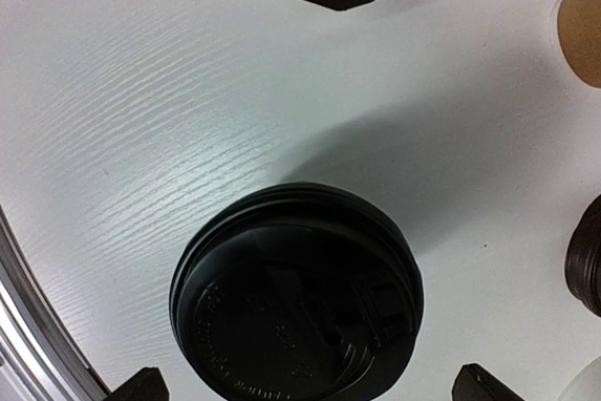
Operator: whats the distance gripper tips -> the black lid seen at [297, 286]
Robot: approximately 3.1 cm
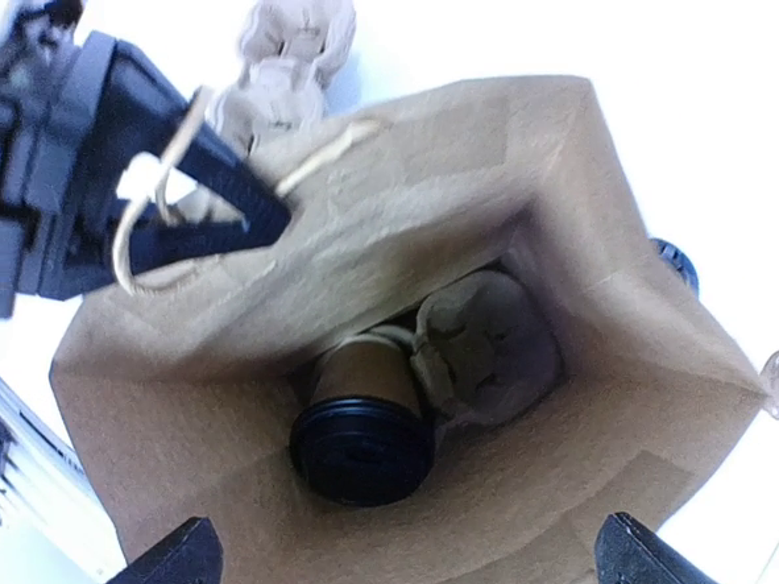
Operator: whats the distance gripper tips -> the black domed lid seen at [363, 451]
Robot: approximately 16.4 cm
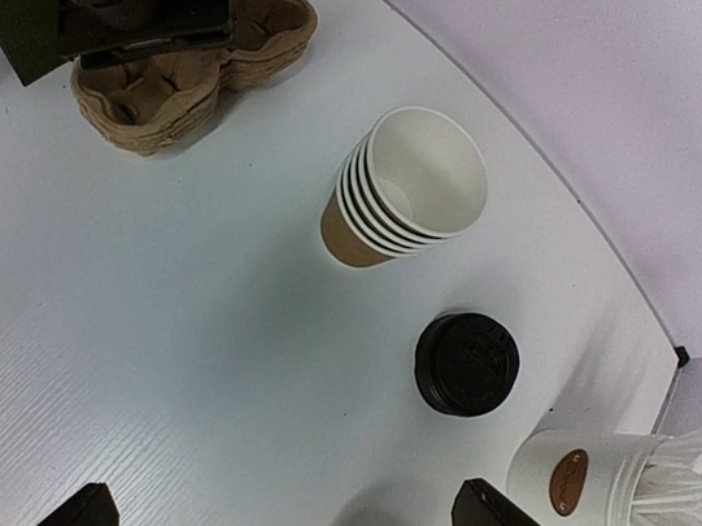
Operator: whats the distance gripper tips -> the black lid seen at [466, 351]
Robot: approximately 29.8 cm
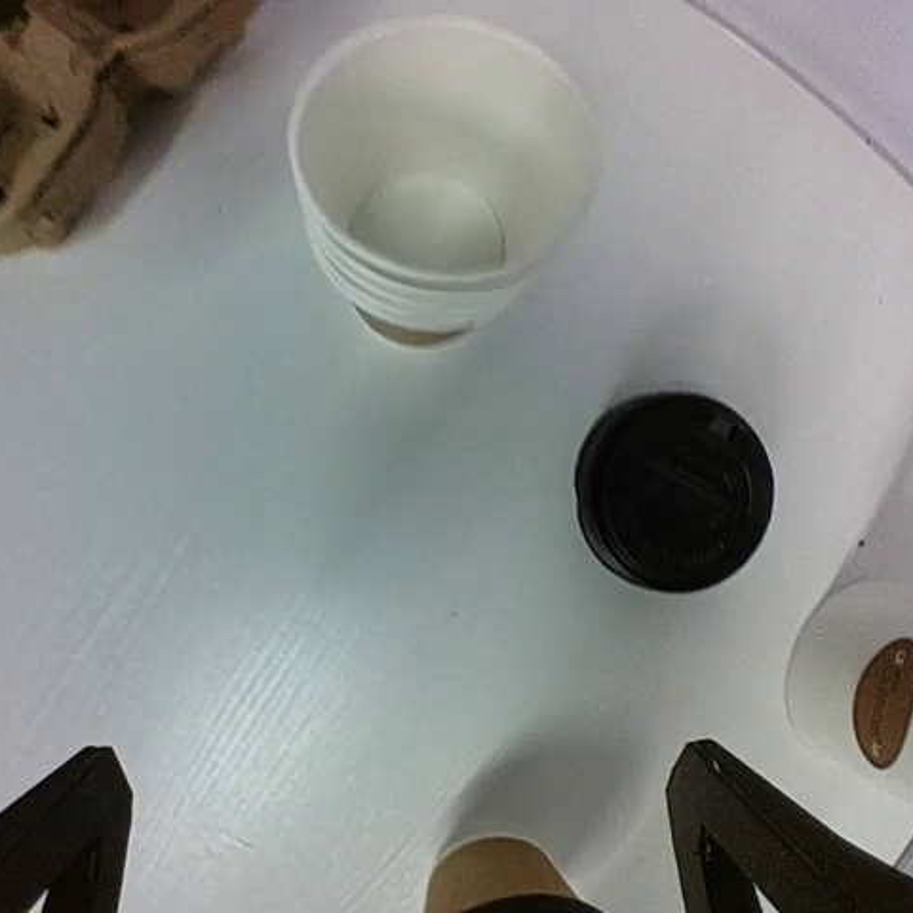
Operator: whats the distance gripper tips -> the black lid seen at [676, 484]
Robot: approximately 21.1 cm
